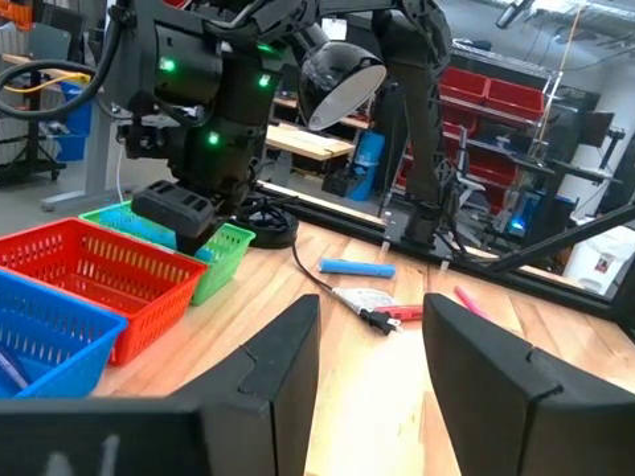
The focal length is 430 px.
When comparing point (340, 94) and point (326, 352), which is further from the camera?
point (340, 94)

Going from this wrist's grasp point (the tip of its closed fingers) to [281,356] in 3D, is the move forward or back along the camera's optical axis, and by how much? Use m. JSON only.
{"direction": "back", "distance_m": 0.038}

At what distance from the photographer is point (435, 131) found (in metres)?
0.622

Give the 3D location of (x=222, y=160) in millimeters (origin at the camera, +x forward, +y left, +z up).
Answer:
(377, 82, 67)

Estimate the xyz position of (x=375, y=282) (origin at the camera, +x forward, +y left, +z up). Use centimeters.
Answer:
(60.6, -8.2, -6.3)

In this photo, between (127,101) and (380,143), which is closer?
(127,101)

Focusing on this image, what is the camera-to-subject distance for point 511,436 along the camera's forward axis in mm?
63

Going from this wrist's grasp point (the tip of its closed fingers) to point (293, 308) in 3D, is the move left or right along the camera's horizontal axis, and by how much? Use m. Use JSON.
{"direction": "left", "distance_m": 0.020}

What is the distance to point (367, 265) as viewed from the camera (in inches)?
24.52

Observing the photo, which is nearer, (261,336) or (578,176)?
(261,336)

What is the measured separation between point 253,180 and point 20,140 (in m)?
2.882

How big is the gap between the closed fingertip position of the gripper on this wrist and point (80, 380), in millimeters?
236

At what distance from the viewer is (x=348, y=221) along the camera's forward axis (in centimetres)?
81.9

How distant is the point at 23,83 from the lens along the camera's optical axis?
2497mm

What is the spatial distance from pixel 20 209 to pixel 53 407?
9.639 feet

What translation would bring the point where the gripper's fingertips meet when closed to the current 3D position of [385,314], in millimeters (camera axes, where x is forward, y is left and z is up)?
(385, -65, -68)

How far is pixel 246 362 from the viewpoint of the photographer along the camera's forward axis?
0.069 m

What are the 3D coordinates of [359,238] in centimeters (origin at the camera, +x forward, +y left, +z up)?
(77.4, -7.6, -0.1)

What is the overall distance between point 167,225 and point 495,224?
4308mm

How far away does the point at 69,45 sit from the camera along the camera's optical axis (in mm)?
2282

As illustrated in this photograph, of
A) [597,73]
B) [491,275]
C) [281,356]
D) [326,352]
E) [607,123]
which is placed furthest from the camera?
[597,73]

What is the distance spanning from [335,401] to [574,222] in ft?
13.378

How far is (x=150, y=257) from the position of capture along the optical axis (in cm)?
41.9

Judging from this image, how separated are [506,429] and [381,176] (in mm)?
4714

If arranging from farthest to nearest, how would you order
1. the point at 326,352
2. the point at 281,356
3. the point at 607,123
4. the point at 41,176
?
the point at 607,123 → the point at 41,176 → the point at 326,352 → the point at 281,356

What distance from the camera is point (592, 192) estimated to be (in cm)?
382.3

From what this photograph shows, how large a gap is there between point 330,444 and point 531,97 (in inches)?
178.65
